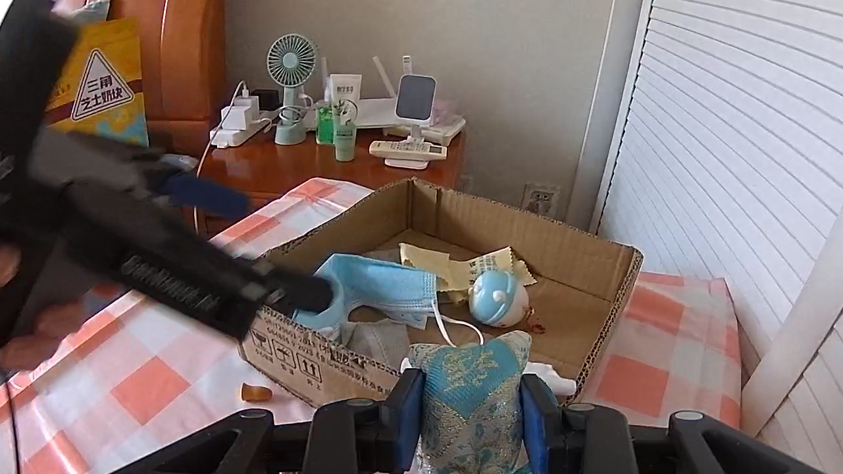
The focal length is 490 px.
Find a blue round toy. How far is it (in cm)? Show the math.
Pixel: (497, 295)
Edges: (469, 298), (528, 298)
Apparent size = 528 − 469 = 59 px
Real size ≈ 4.7 cm
Depth = focal length × real size ÷ apparent size = 490 × 4.7 ÷ 59 = 39.0 cm
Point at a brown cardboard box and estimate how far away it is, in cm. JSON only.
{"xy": [585, 274], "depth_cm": 46.6}
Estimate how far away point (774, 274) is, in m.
0.43
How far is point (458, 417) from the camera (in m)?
0.12
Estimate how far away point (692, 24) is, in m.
0.65
